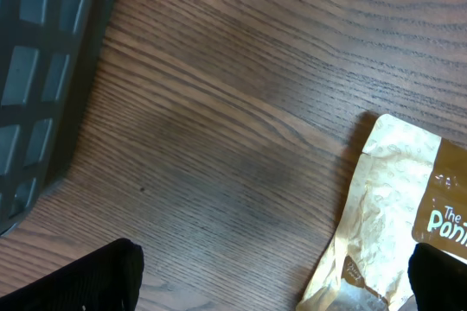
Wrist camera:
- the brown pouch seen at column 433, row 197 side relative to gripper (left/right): right
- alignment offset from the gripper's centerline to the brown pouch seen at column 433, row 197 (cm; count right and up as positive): 10, -3
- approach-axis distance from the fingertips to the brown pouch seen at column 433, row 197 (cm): 7
